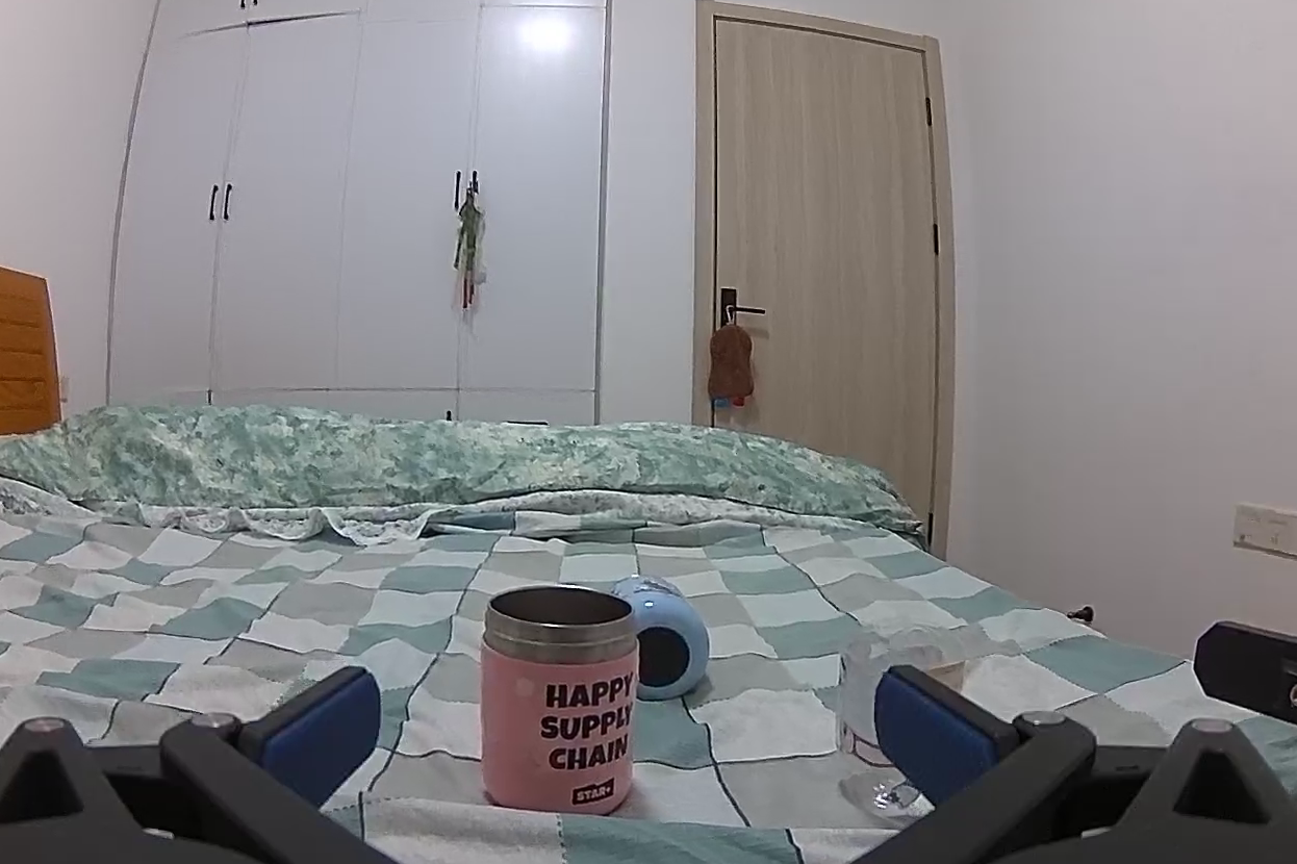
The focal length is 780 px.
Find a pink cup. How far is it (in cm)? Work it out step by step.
Location: (559, 707)
Opposite edges: (480, 693), (633, 703)
Span in pixels = √((633 - 480)² + (703 - 693)²) = 153 px
True span ≈ 7.6 cm
Distance = focal length · true span / span in pixels = 780 · 7.6 / 153 = 38.7 cm
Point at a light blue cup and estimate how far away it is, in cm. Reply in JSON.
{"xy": [663, 651], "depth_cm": 54.5}
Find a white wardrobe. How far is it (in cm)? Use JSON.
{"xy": [362, 151], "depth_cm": 226.7}
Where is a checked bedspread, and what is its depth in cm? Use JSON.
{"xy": [164, 631], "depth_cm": 62.5}
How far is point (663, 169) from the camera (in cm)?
236.3
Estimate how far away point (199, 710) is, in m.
0.447
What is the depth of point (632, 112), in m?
2.338
